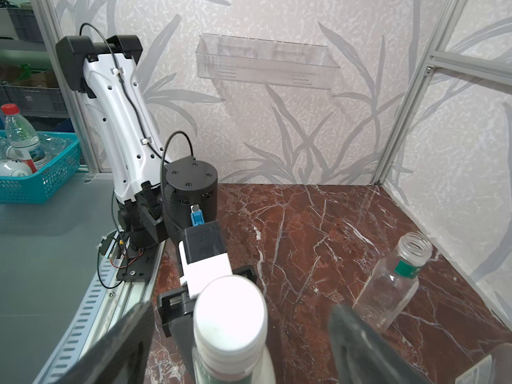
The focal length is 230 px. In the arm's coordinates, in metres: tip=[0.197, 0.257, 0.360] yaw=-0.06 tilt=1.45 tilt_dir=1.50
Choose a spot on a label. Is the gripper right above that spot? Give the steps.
Label: pixel (407, 270)
Spot straight below the gripper: (237, 345)
Error right in the picture ≈ 0.266 m
Error up in the picture ≈ 0.170 m
Picture right, in the arm's axes = (cos(yaw), sin(yaw)) = (cos(-0.06), sin(-0.06)) = (0.998, -0.060)
Picture up, in the arm's axes = (-sin(yaw), cos(yaw)) = (0.060, 0.998)
Move = error right × picture right + error up × picture up = 0.266 × (0.998, -0.060) + 0.170 × (0.060, 0.998) = (0.276, 0.154) m
New position = tip + move = (0.197, 0.257) + (0.276, 0.154) = (0.473, 0.411) m
Length of the move = √(0.276² + 0.154²) = 0.316 m
Lined up (within 0.02 m)? 0.316 ≥ 0.02, so no
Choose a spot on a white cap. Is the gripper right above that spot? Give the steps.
White cap: pixel (230, 306)
Spot straight below the gripper: (237, 345)
Error right in the picture ≈ -0.005 m
Error up in the picture ≈ 0.017 m
Picture right, in the arm's axes = (cos(yaw), sin(yaw)) = (cos(-0.06), sin(-0.06)) = (0.998, -0.060)
Picture up, in the arm's axes = (-sin(yaw), cos(yaw)) = (0.060, 0.998)
Move = error right × picture right + error up × picture up = -0.005 × (0.998, -0.060) + 0.017 × (0.060, 0.998) = (-0.004, 0.017) m
New position = tip + move = (0.197, 0.257) + (-0.004, 0.017) = (0.193, 0.274) m
Length of the move = √((-0.004)² + 0.017²) = 0.017 m
Lined up (within 0.02 m)? 0.017 < 0.02, so yes
